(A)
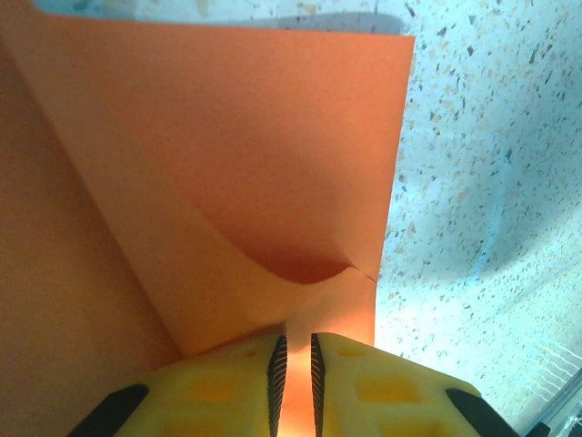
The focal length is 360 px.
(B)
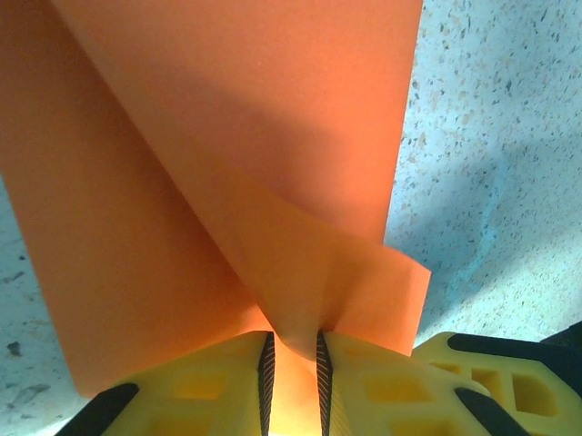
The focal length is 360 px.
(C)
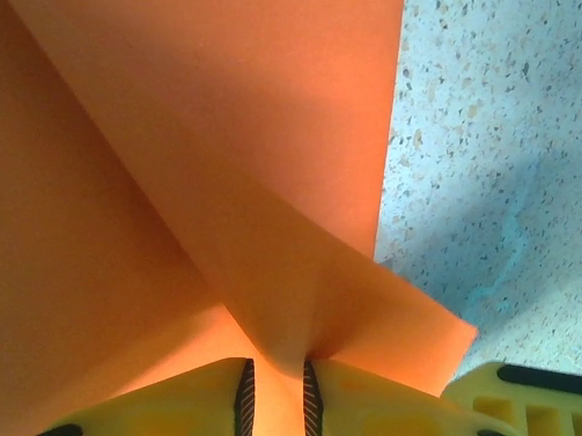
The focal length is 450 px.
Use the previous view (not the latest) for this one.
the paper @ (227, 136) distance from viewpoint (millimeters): 78
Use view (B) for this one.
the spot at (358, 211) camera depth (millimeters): 110
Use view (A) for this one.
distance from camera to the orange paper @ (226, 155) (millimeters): 64
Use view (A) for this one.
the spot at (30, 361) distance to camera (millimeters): 58
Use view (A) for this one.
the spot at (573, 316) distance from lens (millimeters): 286
